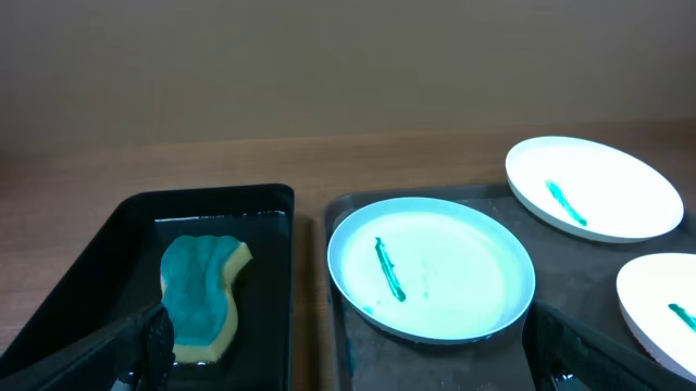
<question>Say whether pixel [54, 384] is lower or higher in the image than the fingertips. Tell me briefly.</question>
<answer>Pixel [54, 384] is lower in the image.</answer>
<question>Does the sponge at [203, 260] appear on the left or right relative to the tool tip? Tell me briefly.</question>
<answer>Confirmed: left.</answer>
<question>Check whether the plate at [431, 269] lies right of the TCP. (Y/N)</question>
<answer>Y</answer>
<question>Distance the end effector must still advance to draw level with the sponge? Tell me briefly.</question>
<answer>Around 18.4cm to go.</answer>
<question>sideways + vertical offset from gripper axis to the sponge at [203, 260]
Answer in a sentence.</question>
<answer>You'd move 12.8cm to the left and 11.5cm down.</answer>
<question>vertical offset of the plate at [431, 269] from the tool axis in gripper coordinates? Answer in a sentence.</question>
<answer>Move 13.8cm down.</answer>
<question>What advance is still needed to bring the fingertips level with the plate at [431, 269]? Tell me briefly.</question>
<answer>Close to 20.1cm.</answer>
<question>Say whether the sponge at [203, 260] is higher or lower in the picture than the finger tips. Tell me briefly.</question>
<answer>The sponge at [203, 260] is higher in the picture.</answer>
